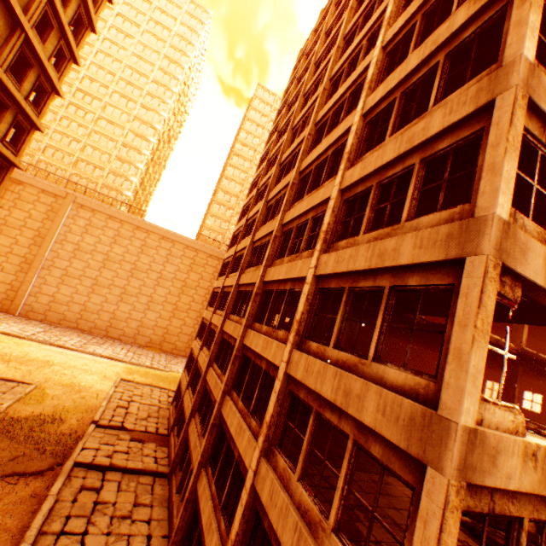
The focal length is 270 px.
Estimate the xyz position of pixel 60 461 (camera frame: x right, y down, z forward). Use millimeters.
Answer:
(-11269, 9959, 14453)

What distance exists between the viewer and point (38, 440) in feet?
50.5

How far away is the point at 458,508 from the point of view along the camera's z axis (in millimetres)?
3389

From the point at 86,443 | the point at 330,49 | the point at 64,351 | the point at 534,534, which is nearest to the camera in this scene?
the point at 534,534

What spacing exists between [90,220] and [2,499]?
37.8 meters

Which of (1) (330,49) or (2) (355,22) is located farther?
(1) (330,49)

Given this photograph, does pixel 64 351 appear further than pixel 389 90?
Yes

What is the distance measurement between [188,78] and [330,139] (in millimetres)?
66876

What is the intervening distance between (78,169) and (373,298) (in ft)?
190

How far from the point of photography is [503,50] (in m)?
5.12

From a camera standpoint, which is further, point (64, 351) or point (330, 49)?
point (64, 351)

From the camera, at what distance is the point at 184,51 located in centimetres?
5709

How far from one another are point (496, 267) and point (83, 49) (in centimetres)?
7317

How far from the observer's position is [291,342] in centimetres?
816

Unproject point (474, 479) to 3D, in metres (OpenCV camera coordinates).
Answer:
(2.60, 2.67, 3.52)

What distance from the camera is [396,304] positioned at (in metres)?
10.2

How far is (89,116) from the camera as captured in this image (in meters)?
50.2

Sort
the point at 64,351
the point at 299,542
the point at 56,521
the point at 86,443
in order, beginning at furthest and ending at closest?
1. the point at 64,351
2. the point at 86,443
3. the point at 56,521
4. the point at 299,542

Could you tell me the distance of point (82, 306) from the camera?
39.9 metres

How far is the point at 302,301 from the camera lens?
27.8ft

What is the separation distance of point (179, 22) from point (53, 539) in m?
79.0

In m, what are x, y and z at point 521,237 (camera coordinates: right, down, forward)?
(3.86, -0.55, 4.23)

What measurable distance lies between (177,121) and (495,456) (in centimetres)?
8205
